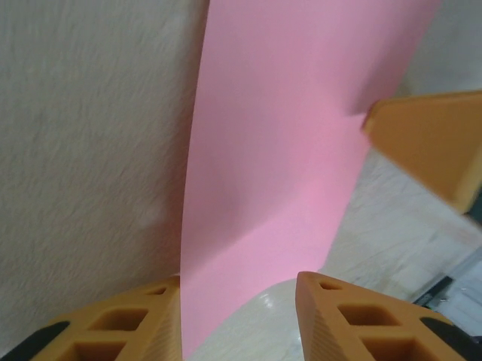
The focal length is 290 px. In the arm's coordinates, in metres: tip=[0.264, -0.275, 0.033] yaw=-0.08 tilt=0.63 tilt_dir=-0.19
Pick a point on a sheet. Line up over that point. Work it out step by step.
Sheet: at (286, 135)
Spot straight below the gripper: (211, 252)
Offset right in the picture ≈ 0.031 m
Offset up in the picture ≈ 0.039 m
Picture right, in the arm's axes = (cos(yaw), sin(yaw)) = (cos(-0.08), sin(-0.08)) = (0.997, -0.080)
Picture up, in the arm's axes = (-sin(yaw), cos(yaw)) = (0.080, 0.997)
Move = offset right * picture right + offset up * picture up = 0.031 * (0.997, -0.080) + 0.039 * (0.080, 0.997) = (0.034, 0.036) m
Target = tip + move = (0.264, -0.275) + (0.034, 0.036) = (0.298, -0.239) m
Length of the move = sqrt(0.034^2 + 0.036^2) = 0.050 m
Lined up before the move (within 0.02 m)? 0.050 >= 0.02, so no
